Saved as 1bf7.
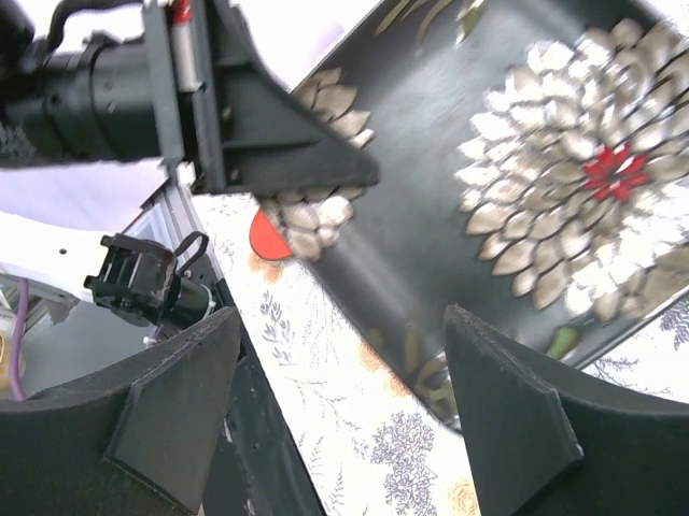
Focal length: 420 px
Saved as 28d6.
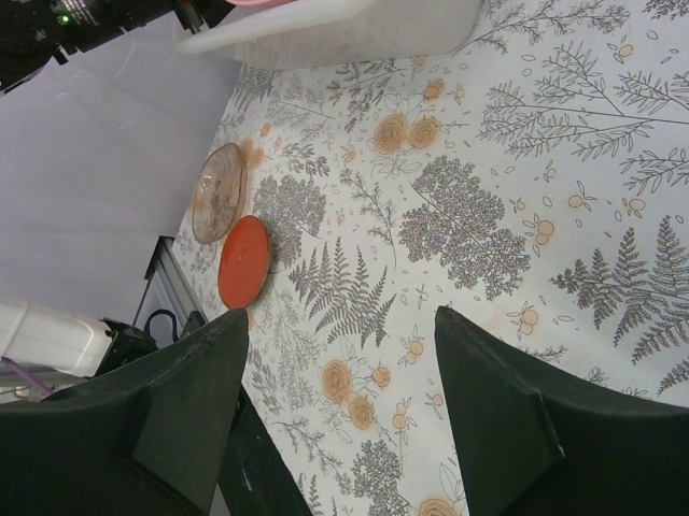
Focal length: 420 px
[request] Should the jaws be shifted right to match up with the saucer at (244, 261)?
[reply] No
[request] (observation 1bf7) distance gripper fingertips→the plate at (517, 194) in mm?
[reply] About 115 mm
